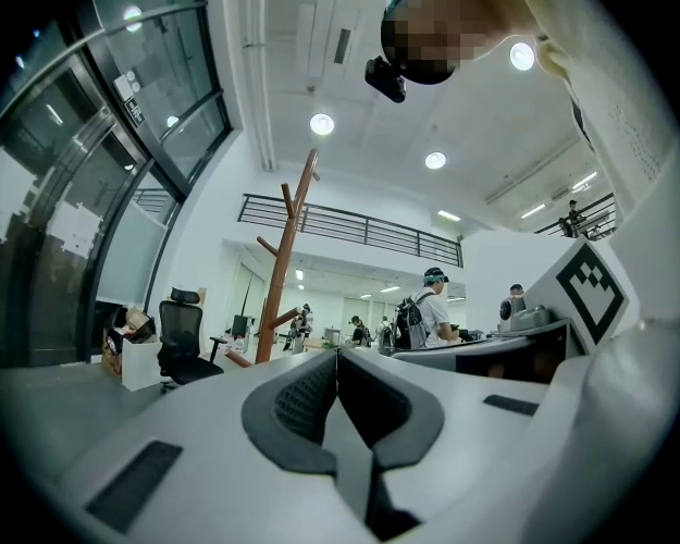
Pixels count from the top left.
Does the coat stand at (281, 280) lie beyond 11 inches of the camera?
yes
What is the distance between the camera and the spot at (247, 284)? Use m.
5.877
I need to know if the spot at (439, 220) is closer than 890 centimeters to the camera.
yes
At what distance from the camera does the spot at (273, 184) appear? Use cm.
412.2
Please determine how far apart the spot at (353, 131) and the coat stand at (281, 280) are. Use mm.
5074
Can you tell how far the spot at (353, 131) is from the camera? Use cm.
365.8
